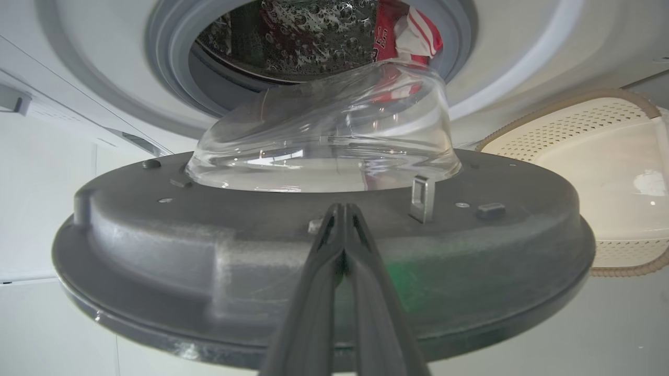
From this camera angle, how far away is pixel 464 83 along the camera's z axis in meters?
0.32

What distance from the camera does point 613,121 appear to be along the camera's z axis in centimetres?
33.7

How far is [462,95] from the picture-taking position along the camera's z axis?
35.2 centimetres

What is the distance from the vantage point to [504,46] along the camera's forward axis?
0.25 meters

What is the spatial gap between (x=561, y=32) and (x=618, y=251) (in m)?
0.36

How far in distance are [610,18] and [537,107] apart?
185mm

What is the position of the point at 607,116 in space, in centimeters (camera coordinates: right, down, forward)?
(36.2, -12.0, 32.6)

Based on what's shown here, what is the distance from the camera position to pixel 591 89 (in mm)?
297

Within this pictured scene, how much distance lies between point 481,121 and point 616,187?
0.23 m

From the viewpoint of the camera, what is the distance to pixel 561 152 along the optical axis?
439 millimetres

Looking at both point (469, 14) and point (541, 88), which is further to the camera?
point (541, 88)

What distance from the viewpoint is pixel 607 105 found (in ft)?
1.00

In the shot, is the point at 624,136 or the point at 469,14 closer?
the point at 469,14

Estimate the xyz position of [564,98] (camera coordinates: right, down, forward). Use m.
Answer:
(0.295, -0.139, 0.321)

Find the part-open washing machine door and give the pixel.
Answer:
(209, 272)

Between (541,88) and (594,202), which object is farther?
(594,202)

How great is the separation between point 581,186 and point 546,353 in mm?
326

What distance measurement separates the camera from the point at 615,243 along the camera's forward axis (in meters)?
0.38
